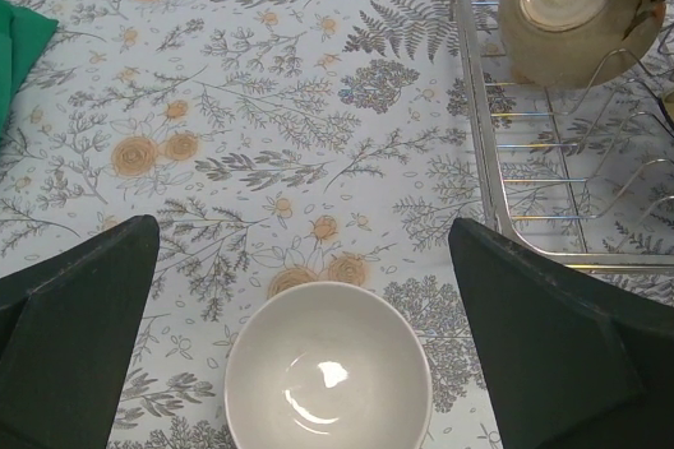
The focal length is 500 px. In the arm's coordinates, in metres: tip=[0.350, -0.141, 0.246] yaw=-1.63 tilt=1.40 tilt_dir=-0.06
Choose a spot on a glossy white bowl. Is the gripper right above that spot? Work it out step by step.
Glossy white bowl: pixel (327, 382)
Going straight down, the gripper lands at: (309, 358)
Offset right in the image ≈ 0.013 m
Offset up in the image ≈ -0.016 m
Image right, in the arm's axes = (cos(yaw), sin(yaw)) = (cos(-1.63), sin(-1.63)) = (-0.059, -0.998)
Image up, in the arm's axes = (-sin(yaw), cos(yaw)) = (0.998, -0.059)
Move = offset right × image right + offset up × image up = 0.013 × (-0.059, -0.998) + (-0.016) × (0.998, -0.059) = (-0.017, -0.012) m
Target = tip + move = (0.350, -0.141) + (-0.017, -0.012) = (0.333, -0.153) m
Length of the move = √((-0.017)² + (-0.012)²) = 0.021 m
Lined up (within 0.02 m)? 0.021 ≥ 0.02, so no
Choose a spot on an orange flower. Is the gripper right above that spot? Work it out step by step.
Orange flower: pixel (134, 154)
Going straight down, the gripper lands at: (309, 358)
Offset right in the image ≈ -0.149 m
Offset up in the image ≈ 0.163 m
Image right, in the arm's axes = (cos(yaw), sin(yaw)) = (cos(-1.63), sin(-1.63)) = (-0.059, -0.998)
Image up, in the arm's axes = (-sin(yaw), cos(yaw)) = (0.998, -0.059)
Move = offset right × image right + offset up × image up = -0.149 × (-0.059, -0.998) + 0.163 × (0.998, -0.059) = (0.171, 0.139) m
Target = tip + move = (0.350, -0.141) + (0.171, 0.139) = (0.521, -0.002) m
Length of the move = √(0.171² + 0.139²) = 0.220 m
Lined up (within 0.02 m)? 0.220 ≥ 0.02, so no
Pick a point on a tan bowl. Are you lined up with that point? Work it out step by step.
Tan bowl: pixel (561, 24)
Going straight down, the gripper lands at: (309, 358)
Offset right in the image ≈ 0.175 m
Offset up in the image ≈ 0.200 m
Image right, in the arm's axes = (cos(yaw), sin(yaw)) = (cos(-1.63), sin(-1.63)) = (-0.059, -0.998)
Image up, in the arm's axes = (-sin(yaw), cos(yaw)) = (0.998, -0.059)
Move = offset right × image right + offset up × image up = 0.175 × (-0.059, -0.998) + 0.200 × (0.998, -0.059) = (0.189, -0.186) m
Target = tip + move = (0.350, -0.141) + (0.189, -0.186) = (0.539, -0.327) m
Length of the move = √(0.189² + (-0.186)²) = 0.265 m
Lined up (within 0.02 m)? 0.265 ≥ 0.02, so no
